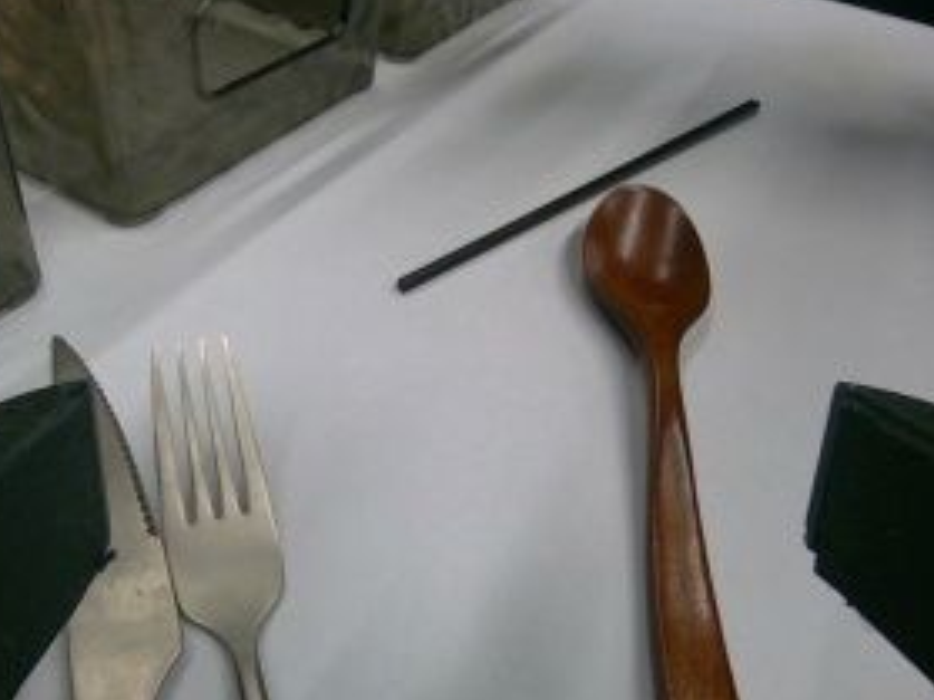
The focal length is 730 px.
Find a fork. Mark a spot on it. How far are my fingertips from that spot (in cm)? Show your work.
Where the fingertips would meet: pixel (453, 407), depth: about 11.4 cm
Fork: pixel (222, 534), depth: about 16.2 cm
Forward = object depth - fingertip depth = 16.2 - 11.4 = 4.8 cm
Right of the fingertips: about -4.7 cm
Down from the fingertips: about 3.2 cm
Straight-line distance = sqrt(forward^2 + right^2 + down^2) = sqrt(4.8^2 + (-4.7)^2 + 3.2^2) = 7.4 cm
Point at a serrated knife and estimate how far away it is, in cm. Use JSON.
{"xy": [122, 631], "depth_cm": 14.3}
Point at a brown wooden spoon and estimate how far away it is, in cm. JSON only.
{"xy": [644, 259], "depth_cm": 22.7}
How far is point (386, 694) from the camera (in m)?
0.143
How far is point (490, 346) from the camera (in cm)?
21.6
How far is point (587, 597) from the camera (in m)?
0.163
